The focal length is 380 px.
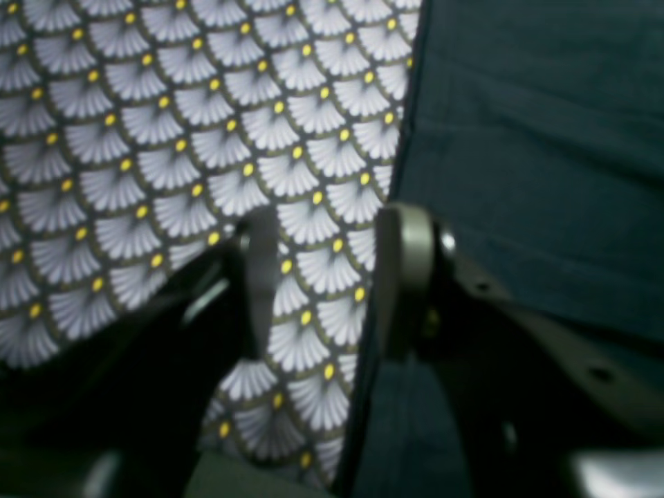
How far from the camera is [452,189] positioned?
0.683 feet

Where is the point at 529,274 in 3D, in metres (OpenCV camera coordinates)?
(0.106, 0.014, 0.200)

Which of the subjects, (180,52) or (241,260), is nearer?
(241,260)

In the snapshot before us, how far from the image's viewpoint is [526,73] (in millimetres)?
230

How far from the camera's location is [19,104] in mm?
193

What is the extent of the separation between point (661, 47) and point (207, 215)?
0.994ft

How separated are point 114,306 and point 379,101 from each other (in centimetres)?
17.6

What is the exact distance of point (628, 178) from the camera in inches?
8.64

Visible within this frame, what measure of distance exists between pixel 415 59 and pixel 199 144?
0.444 ft

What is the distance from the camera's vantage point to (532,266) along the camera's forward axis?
0.661ft

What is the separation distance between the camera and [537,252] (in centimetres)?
20.4

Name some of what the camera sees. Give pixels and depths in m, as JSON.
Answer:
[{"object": "T-shirt", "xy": [573, 173], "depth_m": 0.217}]

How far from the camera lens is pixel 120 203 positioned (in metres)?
0.19

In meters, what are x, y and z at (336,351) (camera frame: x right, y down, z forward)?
(0.002, 0.050, 0.182)

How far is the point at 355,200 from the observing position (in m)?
0.20

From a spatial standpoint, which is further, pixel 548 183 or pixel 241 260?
pixel 548 183

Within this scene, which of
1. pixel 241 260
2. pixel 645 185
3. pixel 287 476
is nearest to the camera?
pixel 241 260

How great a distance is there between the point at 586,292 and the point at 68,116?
0.949 feet
